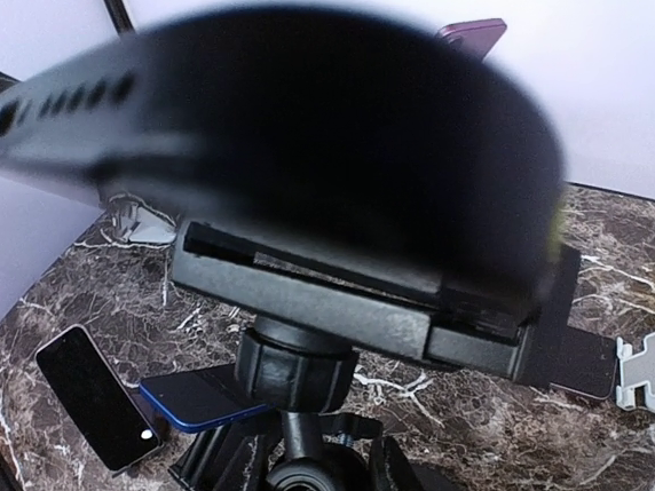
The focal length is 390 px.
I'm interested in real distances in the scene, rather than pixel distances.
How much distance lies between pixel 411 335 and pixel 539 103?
542 millimetres

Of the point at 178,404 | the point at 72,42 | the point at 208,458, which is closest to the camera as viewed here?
the point at 178,404

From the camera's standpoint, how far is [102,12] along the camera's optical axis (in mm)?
668

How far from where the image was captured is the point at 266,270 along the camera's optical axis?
0.244 feet

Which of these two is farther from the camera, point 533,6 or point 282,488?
point 533,6

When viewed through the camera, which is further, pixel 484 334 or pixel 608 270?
pixel 608 270

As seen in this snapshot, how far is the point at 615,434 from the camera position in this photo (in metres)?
0.25

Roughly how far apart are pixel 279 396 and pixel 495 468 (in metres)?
0.29

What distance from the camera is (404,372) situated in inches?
14.03

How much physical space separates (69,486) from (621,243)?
28.15 inches

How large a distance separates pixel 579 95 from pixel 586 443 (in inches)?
16.92

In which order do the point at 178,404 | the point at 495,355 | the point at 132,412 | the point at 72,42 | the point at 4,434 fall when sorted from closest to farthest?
the point at 495,355
the point at 178,404
the point at 132,412
the point at 4,434
the point at 72,42

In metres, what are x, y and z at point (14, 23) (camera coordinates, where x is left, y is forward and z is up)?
(0.599, 0.504, 0.436)

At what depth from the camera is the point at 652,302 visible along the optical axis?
330 mm

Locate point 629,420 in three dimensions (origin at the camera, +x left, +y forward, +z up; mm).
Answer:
(-273, 256, -154)

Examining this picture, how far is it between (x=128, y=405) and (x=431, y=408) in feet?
0.93

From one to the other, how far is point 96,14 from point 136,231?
51.7 centimetres

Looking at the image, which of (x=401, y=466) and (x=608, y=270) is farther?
(x=608, y=270)

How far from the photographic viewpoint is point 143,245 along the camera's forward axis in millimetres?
614

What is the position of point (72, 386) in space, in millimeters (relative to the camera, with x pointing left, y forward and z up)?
(246, 308, -135)

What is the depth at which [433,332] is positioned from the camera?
0.06m

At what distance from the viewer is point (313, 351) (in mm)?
77

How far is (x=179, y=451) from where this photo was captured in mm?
335
